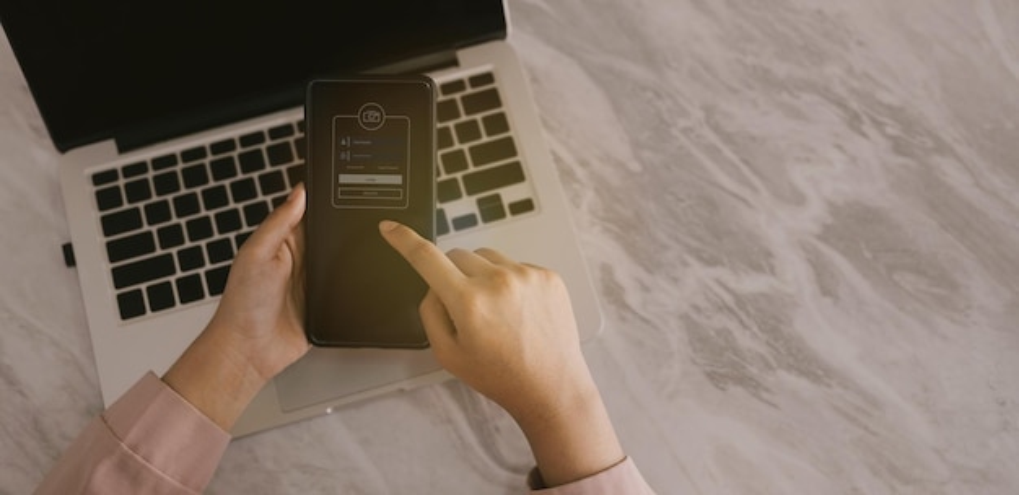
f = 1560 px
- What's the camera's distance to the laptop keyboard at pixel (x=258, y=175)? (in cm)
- Maybe 97.6 cm.
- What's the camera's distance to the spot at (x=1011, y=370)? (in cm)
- Maybe 98.8 cm.
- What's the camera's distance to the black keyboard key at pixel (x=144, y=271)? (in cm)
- Maybe 96.5 cm.
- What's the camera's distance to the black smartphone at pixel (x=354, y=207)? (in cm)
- Maybe 92.6 cm.
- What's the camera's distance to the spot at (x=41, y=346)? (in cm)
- Maybe 98.9 cm.
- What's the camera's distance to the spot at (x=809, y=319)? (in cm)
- Maybe 99.1 cm.
